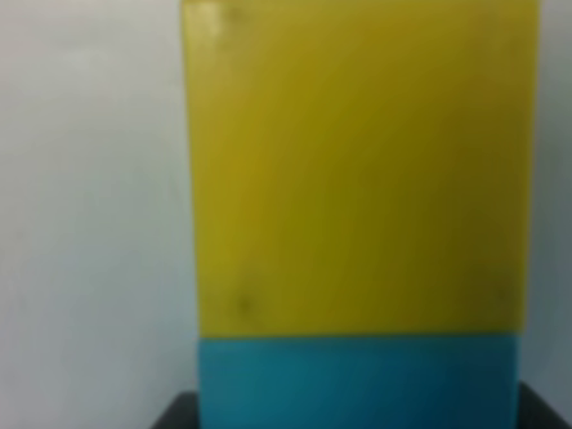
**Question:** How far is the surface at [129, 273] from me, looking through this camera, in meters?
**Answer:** 0.124

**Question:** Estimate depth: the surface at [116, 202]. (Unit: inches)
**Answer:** 4.8

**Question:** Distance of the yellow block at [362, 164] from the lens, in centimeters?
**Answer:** 9.7

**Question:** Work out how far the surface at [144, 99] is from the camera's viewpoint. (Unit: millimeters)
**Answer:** 120

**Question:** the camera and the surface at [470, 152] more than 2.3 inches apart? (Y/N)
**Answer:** Y

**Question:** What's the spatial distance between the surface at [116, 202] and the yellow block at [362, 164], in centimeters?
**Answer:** 4.4

